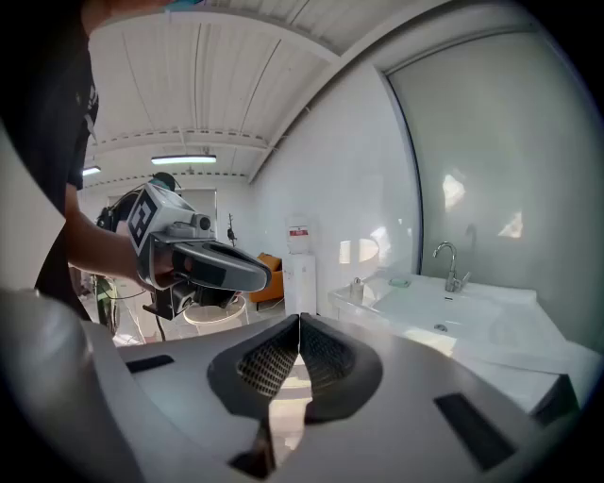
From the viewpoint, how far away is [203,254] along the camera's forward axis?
140mm

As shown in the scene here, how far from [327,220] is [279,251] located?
126.9 cm

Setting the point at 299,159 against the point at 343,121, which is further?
the point at 299,159

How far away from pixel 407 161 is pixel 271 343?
1058mm

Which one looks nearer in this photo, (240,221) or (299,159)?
(299,159)

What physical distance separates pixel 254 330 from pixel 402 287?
2.844 feet

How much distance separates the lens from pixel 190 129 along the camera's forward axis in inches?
62.79

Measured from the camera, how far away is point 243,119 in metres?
1.714

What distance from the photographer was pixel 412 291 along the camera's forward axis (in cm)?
62.0

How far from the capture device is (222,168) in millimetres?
3136

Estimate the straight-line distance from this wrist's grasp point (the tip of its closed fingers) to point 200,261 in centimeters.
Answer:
11.3

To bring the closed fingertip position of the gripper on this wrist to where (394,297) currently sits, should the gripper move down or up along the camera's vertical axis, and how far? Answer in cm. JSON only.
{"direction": "down", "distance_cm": 21.3}

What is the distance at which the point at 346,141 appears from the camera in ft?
3.419

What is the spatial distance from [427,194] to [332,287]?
110.1 cm

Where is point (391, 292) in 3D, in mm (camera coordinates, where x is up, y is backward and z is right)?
(-258, -650, 462)

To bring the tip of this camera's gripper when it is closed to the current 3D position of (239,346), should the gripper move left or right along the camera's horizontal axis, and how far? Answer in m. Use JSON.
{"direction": "left", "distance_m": 0.025}

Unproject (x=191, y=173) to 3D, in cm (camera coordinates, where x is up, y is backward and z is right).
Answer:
(183.8, -295.9, -290.3)

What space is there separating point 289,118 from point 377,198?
1770 millimetres

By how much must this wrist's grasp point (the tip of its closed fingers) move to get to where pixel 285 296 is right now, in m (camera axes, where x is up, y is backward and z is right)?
(-0.584, -1.525, -0.191)

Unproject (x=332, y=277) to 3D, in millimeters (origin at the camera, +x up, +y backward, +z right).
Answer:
(-336, -1347, 296)

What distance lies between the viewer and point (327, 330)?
8.2cm

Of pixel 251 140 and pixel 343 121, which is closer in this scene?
pixel 343 121

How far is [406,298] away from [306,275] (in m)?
1.026

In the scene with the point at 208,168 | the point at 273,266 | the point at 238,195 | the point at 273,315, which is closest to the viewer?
the point at 273,315

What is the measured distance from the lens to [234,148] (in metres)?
2.442

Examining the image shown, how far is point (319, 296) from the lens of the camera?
1552 mm

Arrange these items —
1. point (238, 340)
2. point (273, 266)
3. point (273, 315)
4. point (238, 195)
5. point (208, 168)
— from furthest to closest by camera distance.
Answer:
point (238, 195), point (208, 168), point (273, 266), point (273, 315), point (238, 340)
